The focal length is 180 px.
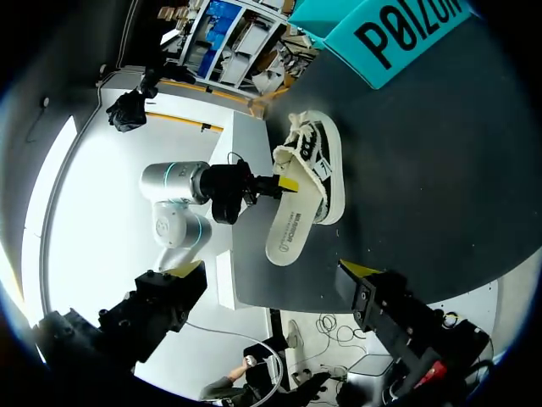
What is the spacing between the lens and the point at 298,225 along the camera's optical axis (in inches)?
11.81

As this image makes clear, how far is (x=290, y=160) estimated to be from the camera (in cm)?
34.1

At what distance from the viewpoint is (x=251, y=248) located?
2.063ft

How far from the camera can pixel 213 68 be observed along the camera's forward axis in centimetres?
187.3

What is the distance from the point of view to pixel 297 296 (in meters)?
0.39

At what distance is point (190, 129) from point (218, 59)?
1.03m

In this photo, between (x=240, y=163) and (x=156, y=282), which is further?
(x=240, y=163)

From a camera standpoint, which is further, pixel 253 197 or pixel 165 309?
pixel 253 197

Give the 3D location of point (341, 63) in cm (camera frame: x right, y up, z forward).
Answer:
(17.9, 36.4, 33.9)

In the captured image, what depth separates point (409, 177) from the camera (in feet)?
0.69

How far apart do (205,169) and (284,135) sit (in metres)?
0.30

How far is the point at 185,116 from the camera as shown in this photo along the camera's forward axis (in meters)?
1.72

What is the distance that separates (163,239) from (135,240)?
4.320 ft

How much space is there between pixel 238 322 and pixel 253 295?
1.26m

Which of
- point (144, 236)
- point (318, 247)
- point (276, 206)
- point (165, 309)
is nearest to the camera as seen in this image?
point (165, 309)

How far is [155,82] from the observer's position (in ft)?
4.32

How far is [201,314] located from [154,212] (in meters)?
1.42

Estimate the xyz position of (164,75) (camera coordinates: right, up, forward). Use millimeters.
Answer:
(-1204, 1398, 1336)

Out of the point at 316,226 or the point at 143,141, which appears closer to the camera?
the point at 316,226

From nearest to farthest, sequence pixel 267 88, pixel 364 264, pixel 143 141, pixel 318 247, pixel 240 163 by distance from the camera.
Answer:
pixel 364 264
pixel 240 163
pixel 318 247
pixel 143 141
pixel 267 88

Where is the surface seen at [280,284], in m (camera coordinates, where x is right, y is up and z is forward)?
(0.020, -0.224, 0.451)

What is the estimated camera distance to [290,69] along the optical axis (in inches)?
58.38

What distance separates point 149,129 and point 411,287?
2.25m
